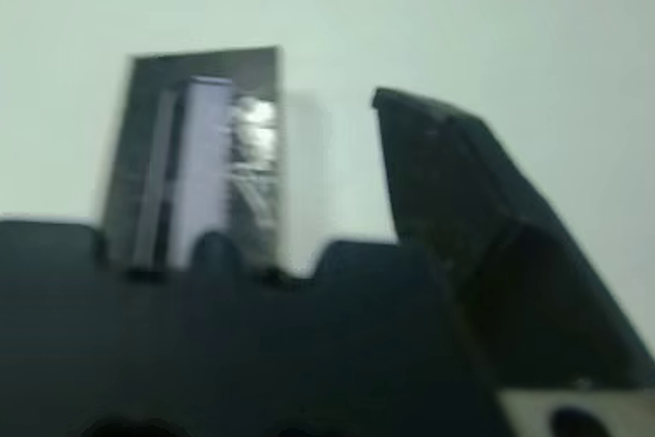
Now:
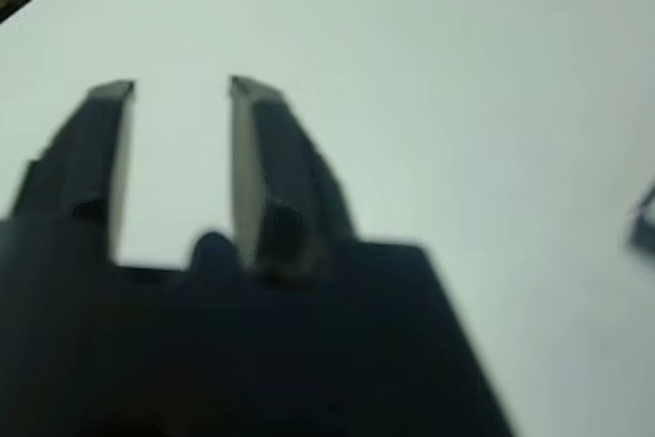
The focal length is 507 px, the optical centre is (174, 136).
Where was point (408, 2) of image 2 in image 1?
out of view
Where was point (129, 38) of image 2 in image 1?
out of view
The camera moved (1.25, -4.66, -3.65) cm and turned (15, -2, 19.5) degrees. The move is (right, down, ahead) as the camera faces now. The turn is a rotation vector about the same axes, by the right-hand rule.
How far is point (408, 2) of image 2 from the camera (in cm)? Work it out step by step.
In image 1: out of view, so can't triangulate
Estimated depth: about 30.0 cm
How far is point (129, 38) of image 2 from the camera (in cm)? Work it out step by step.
In image 1: out of view, so can't triangulate
Estimated depth: about 41.7 cm
